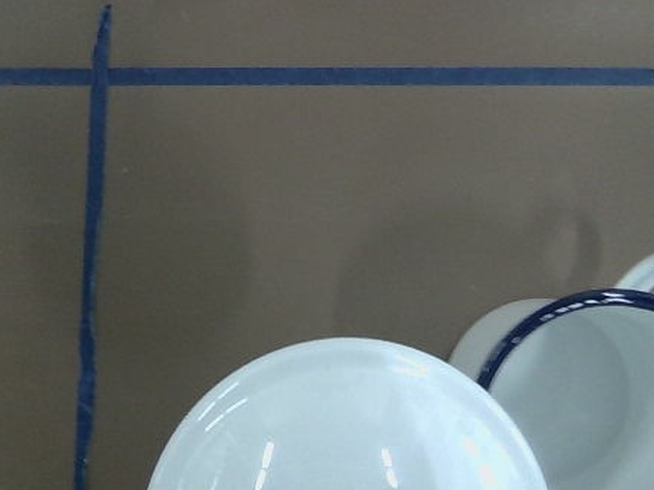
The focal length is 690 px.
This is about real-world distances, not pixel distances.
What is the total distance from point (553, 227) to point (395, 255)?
8.3 centimetres

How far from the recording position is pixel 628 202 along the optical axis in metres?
0.359

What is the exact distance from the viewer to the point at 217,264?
36.0cm

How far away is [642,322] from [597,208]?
0.096m

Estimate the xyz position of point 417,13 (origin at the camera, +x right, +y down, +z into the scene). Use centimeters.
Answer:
(4.8, -12.2, 36.5)

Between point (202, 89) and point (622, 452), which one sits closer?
point (622, 452)

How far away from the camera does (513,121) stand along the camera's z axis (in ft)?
1.185

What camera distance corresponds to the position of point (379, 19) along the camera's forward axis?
36.5cm

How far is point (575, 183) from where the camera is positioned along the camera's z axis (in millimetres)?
359

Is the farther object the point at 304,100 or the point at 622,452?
the point at 304,100

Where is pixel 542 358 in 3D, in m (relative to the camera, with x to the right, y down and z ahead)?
(0.107, 0.056, 0.343)

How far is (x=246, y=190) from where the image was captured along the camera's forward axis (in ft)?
1.186

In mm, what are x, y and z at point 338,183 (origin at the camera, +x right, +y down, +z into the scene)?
(6, -33, 361)

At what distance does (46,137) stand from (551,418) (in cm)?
30.0

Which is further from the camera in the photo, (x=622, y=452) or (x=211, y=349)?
(x=211, y=349)

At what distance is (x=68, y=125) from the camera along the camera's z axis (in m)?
0.365

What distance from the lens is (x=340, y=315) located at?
14.10 inches

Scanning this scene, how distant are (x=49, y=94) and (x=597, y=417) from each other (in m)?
0.327

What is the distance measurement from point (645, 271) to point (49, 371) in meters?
0.302

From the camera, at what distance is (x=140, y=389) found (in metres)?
0.356

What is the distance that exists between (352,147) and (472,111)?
0.214 feet
